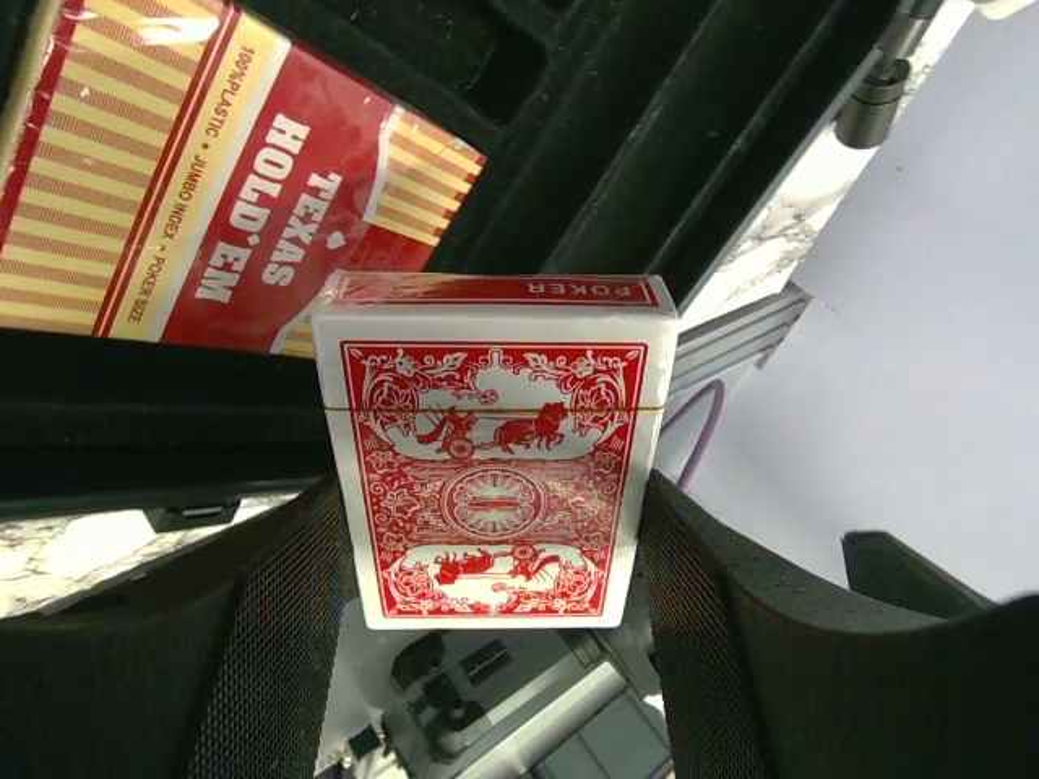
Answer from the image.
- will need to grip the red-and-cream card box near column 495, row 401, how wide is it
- 6.2 centimetres.
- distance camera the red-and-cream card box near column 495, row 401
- 11.7 centimetres.
